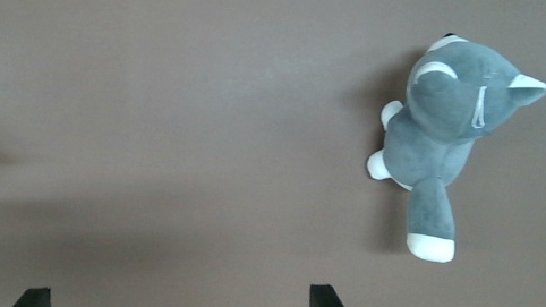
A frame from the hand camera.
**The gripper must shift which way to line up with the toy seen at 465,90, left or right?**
Right.

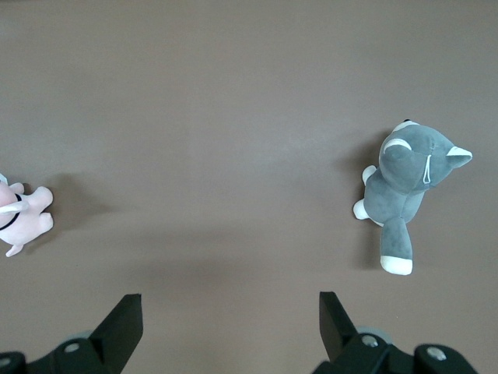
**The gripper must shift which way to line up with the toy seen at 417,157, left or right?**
Right.

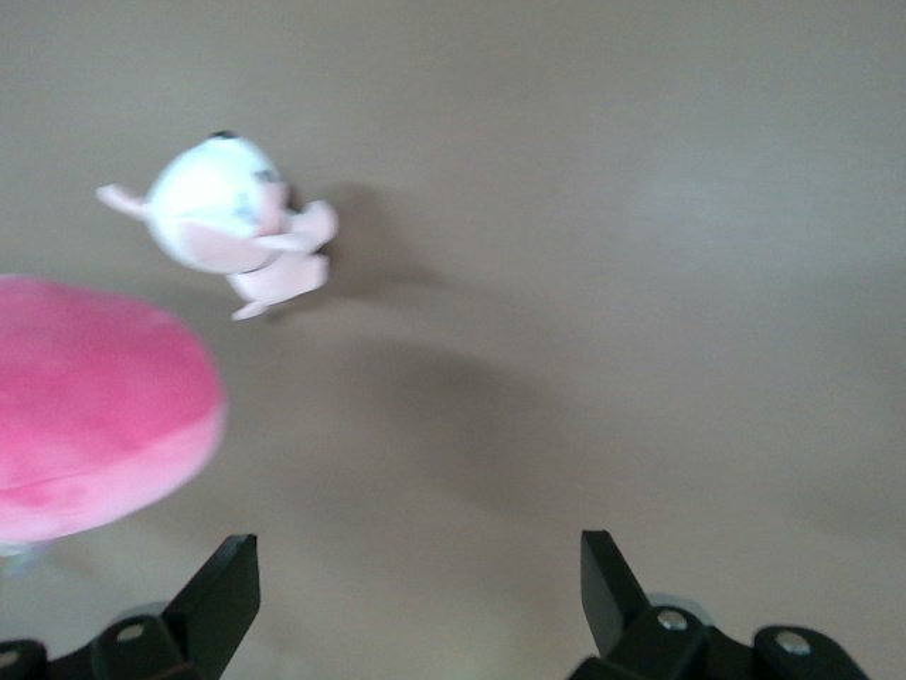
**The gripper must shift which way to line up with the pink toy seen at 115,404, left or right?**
Left.

